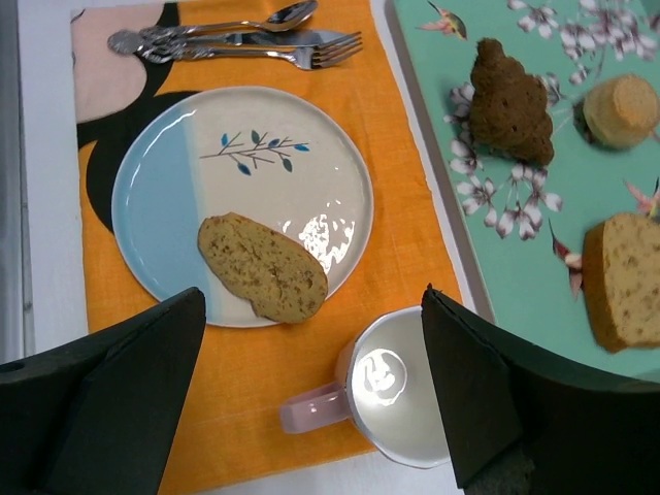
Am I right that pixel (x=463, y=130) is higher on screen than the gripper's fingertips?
Yes
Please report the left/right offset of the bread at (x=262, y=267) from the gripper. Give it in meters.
Left by 0.044 m
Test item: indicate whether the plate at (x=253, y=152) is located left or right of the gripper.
Left
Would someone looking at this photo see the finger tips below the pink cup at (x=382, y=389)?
No
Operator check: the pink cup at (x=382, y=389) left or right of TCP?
Right
